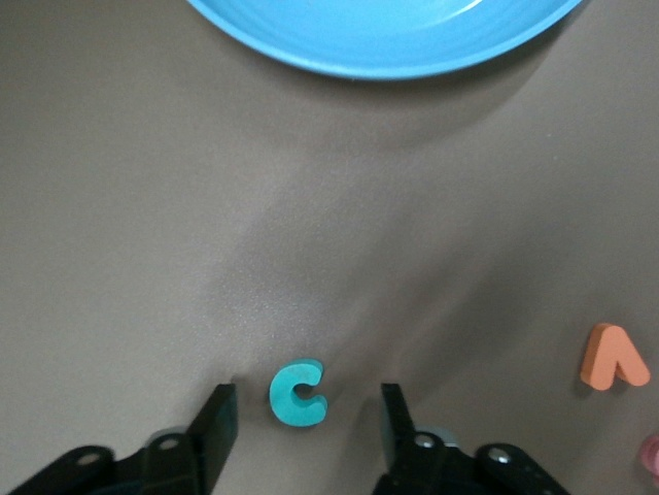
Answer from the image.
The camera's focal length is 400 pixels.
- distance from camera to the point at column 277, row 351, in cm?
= 16.3
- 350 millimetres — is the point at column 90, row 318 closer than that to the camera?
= yes
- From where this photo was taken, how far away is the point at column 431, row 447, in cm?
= 11.0
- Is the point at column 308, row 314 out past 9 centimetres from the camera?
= yes
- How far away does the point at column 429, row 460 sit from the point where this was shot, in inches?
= 4.1
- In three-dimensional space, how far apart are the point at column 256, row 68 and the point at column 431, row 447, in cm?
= 15.5
